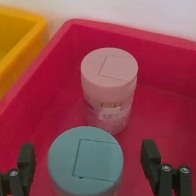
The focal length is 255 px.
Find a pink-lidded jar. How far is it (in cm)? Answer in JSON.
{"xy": [109, 89], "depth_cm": 20.6}
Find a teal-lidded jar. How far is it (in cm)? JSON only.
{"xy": [86, 163], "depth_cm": 15.9}
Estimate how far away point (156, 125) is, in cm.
27.1
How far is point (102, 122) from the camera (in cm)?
24.4
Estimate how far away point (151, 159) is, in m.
0.156
